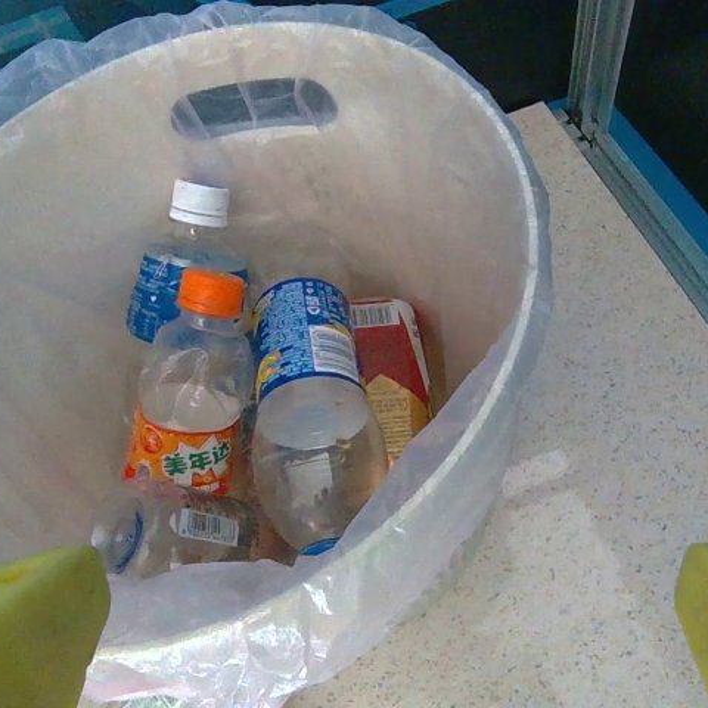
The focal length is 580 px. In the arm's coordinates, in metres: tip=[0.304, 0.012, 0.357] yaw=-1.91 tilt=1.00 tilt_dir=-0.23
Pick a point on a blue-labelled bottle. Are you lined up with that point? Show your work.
Blue-labelled bottle: pixel (317, 446)
Spot straight below the gripper: (476, 668)
Error right in the picture: about -0.056 m
Error up in the picture: about 0.083 m
Picture right, in the arm's axes = (cos(yaw), sin(yaw)) = (cos(-1.91), sin(-1.91)) = (-0.333, -0.943)
Picture up, in the arm's axes = (-sin(yaw), cos(yaw)) = (0.943, -0.333)
Move = error right * picture right + error up * picture up = -0.056 * (-0.333, -0.943) + 0.083 * (0.943, -0.333) = (0.097, 0.025) m
Target = tip + move = (0.304, 0.012) + (0.097, 0.025) = (0.401, 0.037) m
Distance to move = sqrt(0.097^2 + 0.025^2) = 0.100 m
Lined up (within 0.02 m)? 0.100 >= 0.02, so no
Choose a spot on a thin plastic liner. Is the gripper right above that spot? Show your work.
Thin plastic liner: pixel (357, 148)
Spot straight below the gripper: (476, 668)
Error right in the picture: about -0.031 m
Error up in the picture: about 0.233 m
Picture right, in the arm's axes = (cos(yaw), sin(yaw)) = (cos(-1.91), sin(-1.91)) = (-0.333, -0.943)
Picture up, in the arm's axes = (-sin(yaw), cos(yaw)) = (0.943, -0.333)
Move = error right * picture right + error up * picture up = -0.031 * (-0.333, -0.943) + 0.233 * (0.943, -0.333) = (0.230, -0.048) m
Target = tip + move = (0.304, 0.012) + (0.230, -0.048) = (0.534, -0.036) m
Distance to move = sqrt(0.230^2 + (-0.048)^2) = 0.235 m
Lined up (within 0.02 m)? 0.235 >= 0.02, so no
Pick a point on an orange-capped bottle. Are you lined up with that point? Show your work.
Orange-capped bottle: pixel (193, 391)
Spot straight below the gripper: (476, 668)
Error right in the picture: about -0.115 m
Error up in the picture: about 0.110 m
Picture right, in the arm's axes = (cos(yaw), sin(yaw)) = (cos(-1.91), sin(-1.91)) = (-0.333, -0.943)
Picture up, in the arm's axes = (-sin(yaw), cos(yaw)) = (0.943, -0.333)
Move = error right * picture right + error up * picture up = -0.115 * (-0.333, -0.943) + 0.110 * (0.943, -0.333) = (0.142, 0.072) m
Target = tip + move = (0.304, 0.012) + (0.142, 0.072) = (0.446, 0.084) m
Distance to move = sqrt(0.142^2 + 0.072^2) = 0.159 m
Lined up (within 0.02 m)? 0.159 >= 0.02, so no
